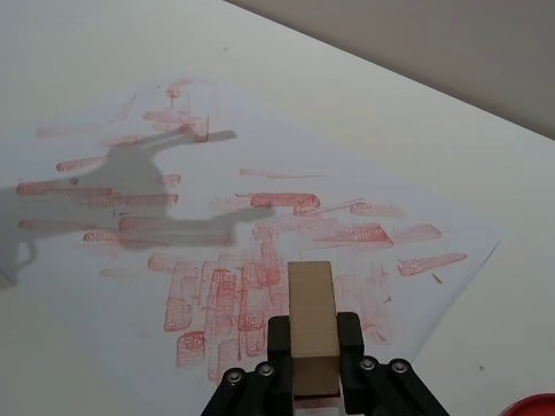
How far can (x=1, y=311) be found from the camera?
209mm

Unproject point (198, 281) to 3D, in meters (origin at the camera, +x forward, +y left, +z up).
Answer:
(0.223, 0.038, -0.036)

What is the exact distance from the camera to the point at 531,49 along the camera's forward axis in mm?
332

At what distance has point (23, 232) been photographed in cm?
24.7

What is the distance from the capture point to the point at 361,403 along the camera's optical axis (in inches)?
5.60

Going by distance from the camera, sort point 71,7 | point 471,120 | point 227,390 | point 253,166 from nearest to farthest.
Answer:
point 227,390 → point 253,166 → point 471,120 → point 71,7

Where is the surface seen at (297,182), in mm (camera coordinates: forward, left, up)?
(282, -13, 16)

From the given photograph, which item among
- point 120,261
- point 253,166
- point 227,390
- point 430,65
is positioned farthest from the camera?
point 430,65

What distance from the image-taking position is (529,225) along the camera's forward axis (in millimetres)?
261

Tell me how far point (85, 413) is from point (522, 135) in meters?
0.332

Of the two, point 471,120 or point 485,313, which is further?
point 471,120

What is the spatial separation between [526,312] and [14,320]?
0.790 ft

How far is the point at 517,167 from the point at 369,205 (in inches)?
4.69

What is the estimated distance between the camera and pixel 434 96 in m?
0.375

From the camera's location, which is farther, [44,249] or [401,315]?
[44,249]

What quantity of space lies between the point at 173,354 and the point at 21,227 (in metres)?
0.121

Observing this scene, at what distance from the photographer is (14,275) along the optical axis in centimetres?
22.5

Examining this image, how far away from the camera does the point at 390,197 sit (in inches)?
10.79

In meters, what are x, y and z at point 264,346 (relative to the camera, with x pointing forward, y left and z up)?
(0.196, 0.006, -0.061)

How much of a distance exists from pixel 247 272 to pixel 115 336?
6.7cm

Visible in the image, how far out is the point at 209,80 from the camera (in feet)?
1.236

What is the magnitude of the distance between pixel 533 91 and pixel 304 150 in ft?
0.638

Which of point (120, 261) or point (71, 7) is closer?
point (120, 261)
